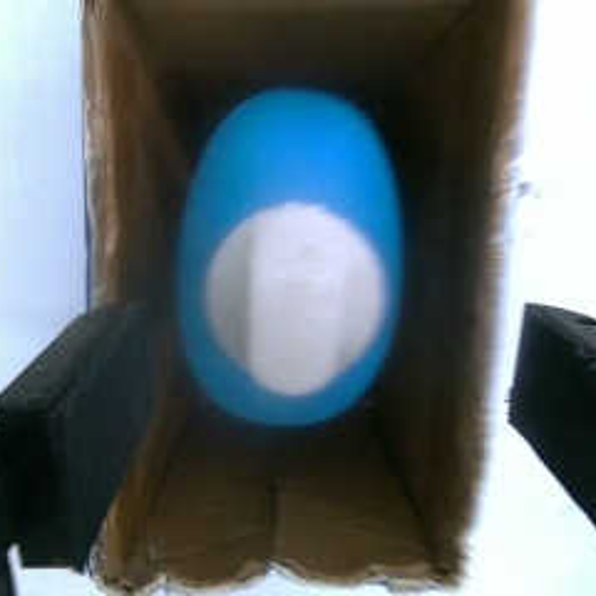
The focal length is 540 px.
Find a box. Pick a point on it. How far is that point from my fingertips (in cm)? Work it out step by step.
Where the fingertips would meet: pixel (322, 334), depth: about 11.4 cm
Box: pixel (438, 68), depth: about 16.4 cm
Ahead = object depth - fingertip depth = 16.4 - 11.4 = 5.0 cm
Right of the fingertips: about 4.0 cm
Down from the fingertips: about -7.8 cm
Total distance = sqrt(ahead^2 + right^2 + down^2) = sqrt(5.0^2 + 4.0^2 + (-7.8)^2) = 10.1 cm
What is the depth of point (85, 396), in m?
0.071
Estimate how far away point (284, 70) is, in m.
0.182
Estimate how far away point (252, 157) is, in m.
0.125
